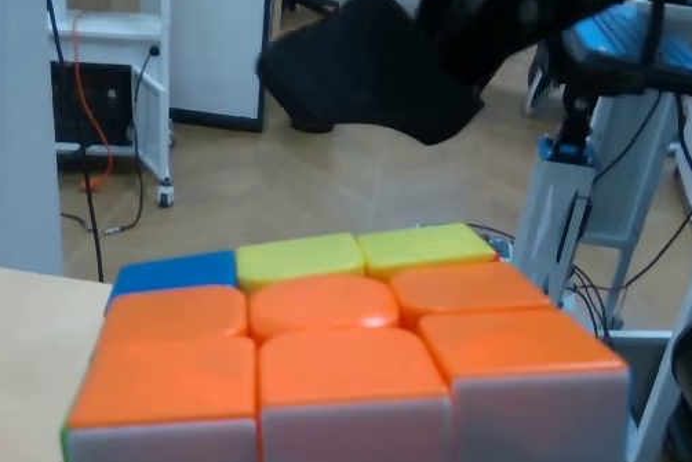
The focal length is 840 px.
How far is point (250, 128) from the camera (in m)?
3.158
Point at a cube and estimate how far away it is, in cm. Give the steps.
Location: (353, 399)
Edge pixels: (262, 449), (448, 442)
Span in the image = √((448 − 262)² + (449 − 442)²) = 186 px
True span ≈ 1.7 cm
Depth = focal length × true span / span in the image = 840 × 1.7 / 186 = 7.7 cm
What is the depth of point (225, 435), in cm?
7.6
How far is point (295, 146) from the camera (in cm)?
309.2
